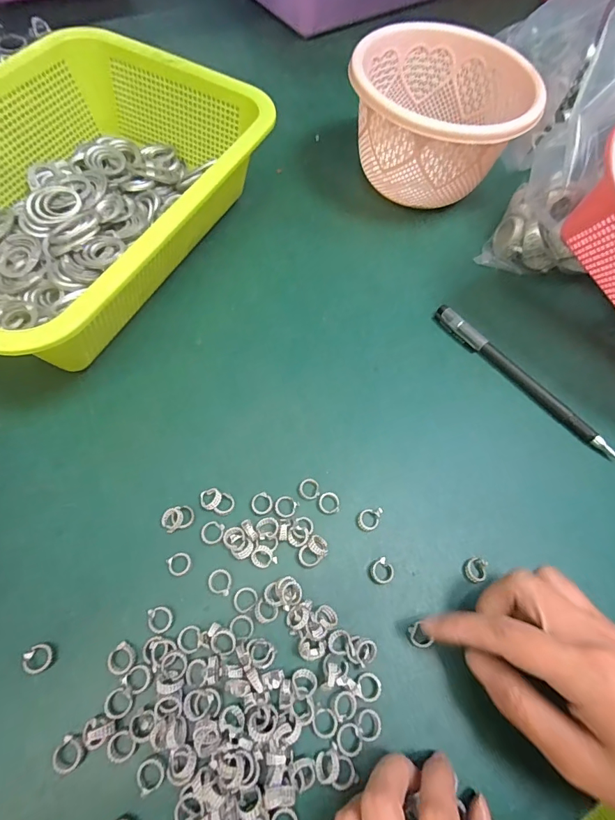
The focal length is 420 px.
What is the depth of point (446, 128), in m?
0.318
